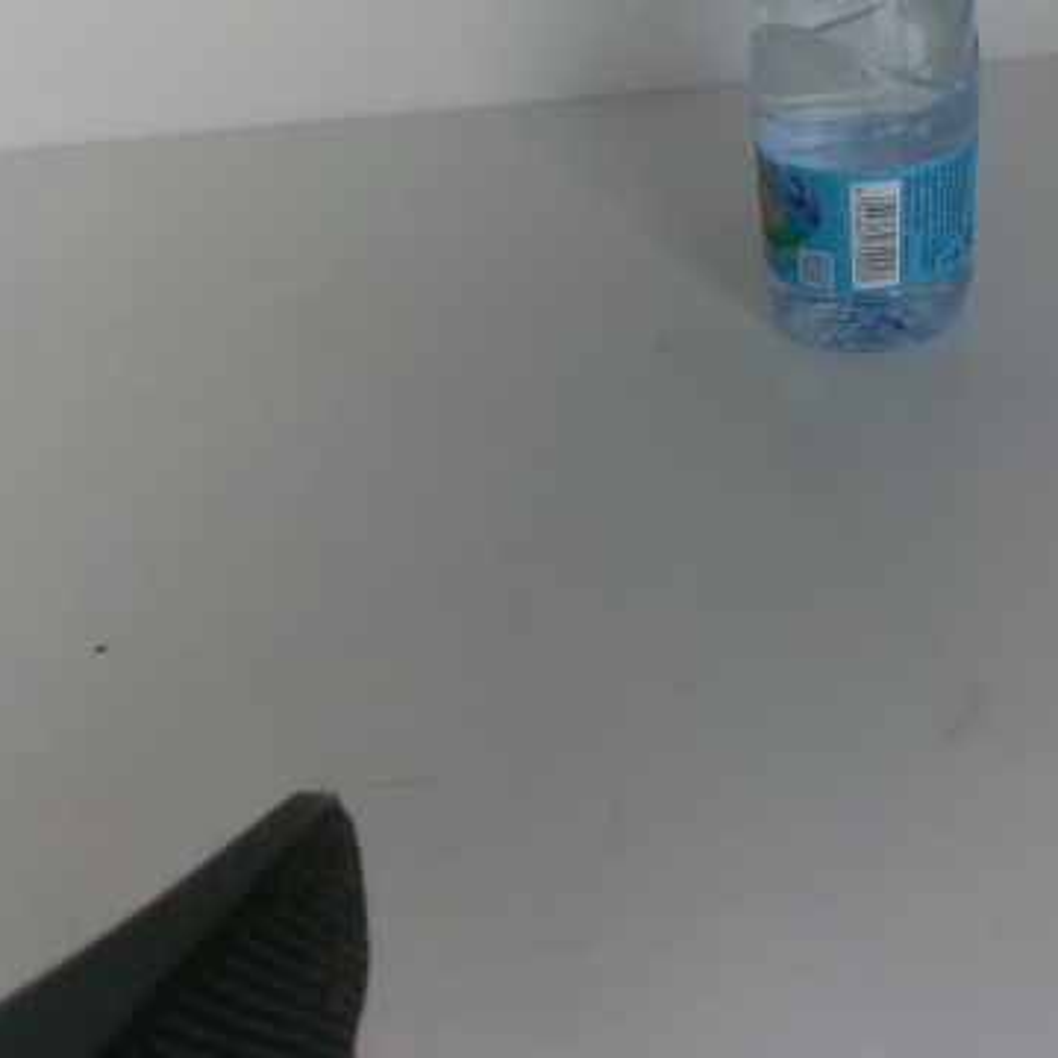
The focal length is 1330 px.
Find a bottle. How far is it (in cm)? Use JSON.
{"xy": [862, 63], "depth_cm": 36.0}
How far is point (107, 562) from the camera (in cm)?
37.7
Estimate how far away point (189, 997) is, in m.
0.083
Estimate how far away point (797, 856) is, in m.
0.274
